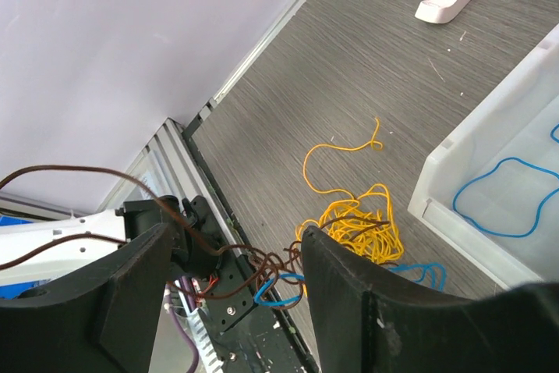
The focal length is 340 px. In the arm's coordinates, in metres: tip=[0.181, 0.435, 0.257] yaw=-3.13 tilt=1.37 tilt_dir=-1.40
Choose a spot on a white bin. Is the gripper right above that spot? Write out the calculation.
White bin: pixel (507, 126)
Spot straight below the gripper: (394, 294)
Gap right in the picture ≈ 0.123 m
Gap up in the picture ≈ 0.117 m
Picture right, in the arm's axes = (cos(yaw), sin(yaw)) = (cos(-3.13), sin(-3.13)) = (-1.000, -0.012)
Picture up, in the arm's axes = (-sin(yaw), cos(yaw)) = (0.012, -1.000)
Move = gap right × picture right + gap up × picture up = 0.123 × (-1.000, -0.012) + 0.117 × (0.012, -1.000) = (-0.122, -0.118) m
Goal = tip + move = (0.181, 0.435) + (-0.122, -0.118) = (0.059, 0.317) m
Length of the move = √((-0.122)² + (-0.118)²) = 0.170 m
Lined up (within 0.02 m)? 0.170 ≥ 0.02, so no
